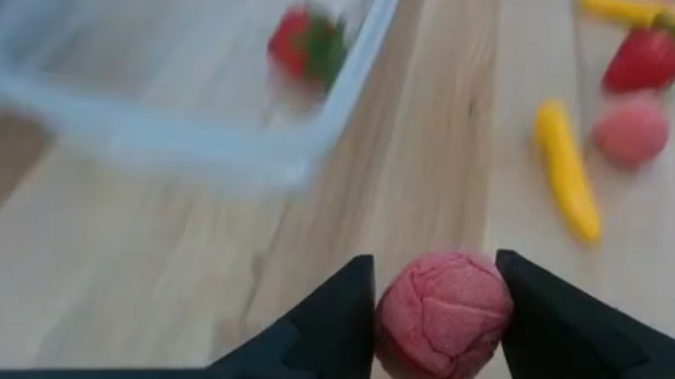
the pink round toy fruit located at (443, 318) camera distance (mm): 84
width (the pink round toy fruit located at (443, 318)) (mm): 29
